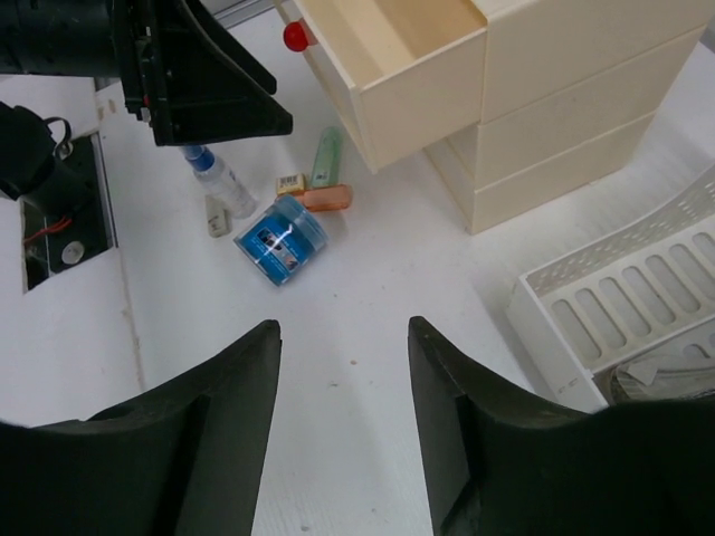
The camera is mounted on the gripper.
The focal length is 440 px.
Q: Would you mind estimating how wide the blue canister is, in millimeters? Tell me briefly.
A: Measured across, the blue canister comes to 69mm.
